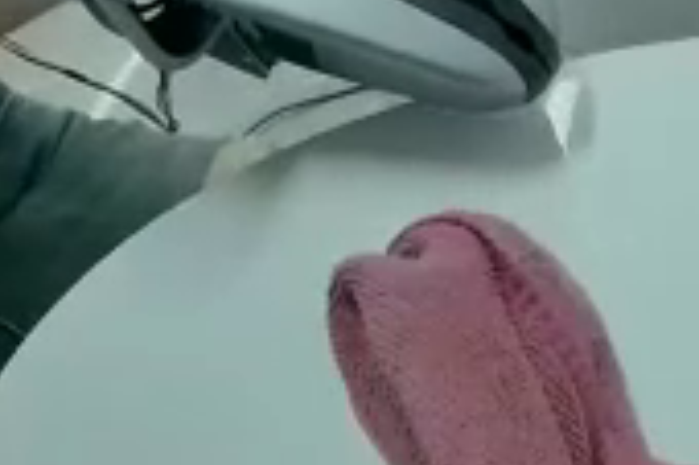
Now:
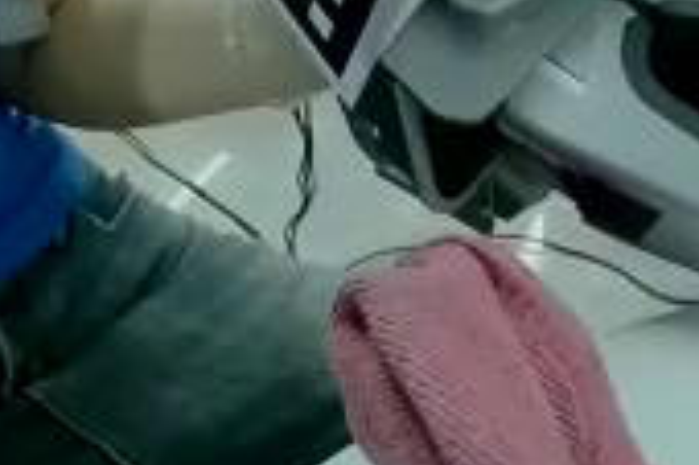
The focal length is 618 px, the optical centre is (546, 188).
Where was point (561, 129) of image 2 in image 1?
out of view
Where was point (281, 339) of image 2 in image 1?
[145, 205]
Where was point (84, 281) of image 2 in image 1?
out of view
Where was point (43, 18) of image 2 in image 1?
out of view
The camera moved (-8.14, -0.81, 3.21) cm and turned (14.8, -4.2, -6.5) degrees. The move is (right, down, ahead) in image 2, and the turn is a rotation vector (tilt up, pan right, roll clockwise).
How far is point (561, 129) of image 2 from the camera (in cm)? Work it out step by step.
Same point in image 1: out of view, so can't triangulate
Estimated depth ≈ 14.7 cm
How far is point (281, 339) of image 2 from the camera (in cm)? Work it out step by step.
Same point in image 1: (145, 205)
Lens distortion: too large to triangulate
Estimated depth ≈ 31.5 cm
